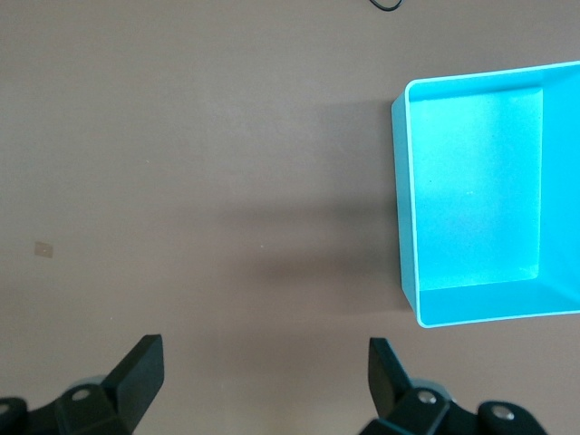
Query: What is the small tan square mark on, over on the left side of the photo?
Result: The small tan square mark is on the plain greyish-brown surface.
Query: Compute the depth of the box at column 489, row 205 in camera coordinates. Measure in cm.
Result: roughly 54.1 centimeters
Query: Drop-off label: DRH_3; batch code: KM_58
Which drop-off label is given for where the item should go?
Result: The drop-off label is DRH_3.
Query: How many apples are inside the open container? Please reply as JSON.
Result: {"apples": 0, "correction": "There are no apples in the container; it is empty."}
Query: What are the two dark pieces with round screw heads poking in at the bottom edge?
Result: They look like the two fingers of the gripper.
